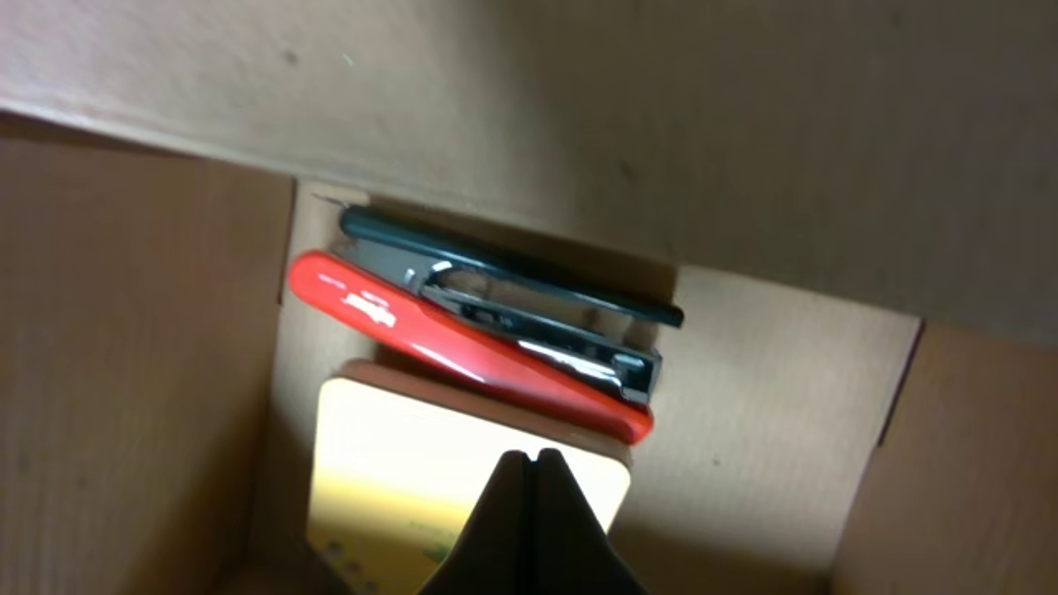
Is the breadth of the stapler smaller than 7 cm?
yes

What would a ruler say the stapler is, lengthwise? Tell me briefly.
Tip to tip, the stapler measures about 9.8 cm.

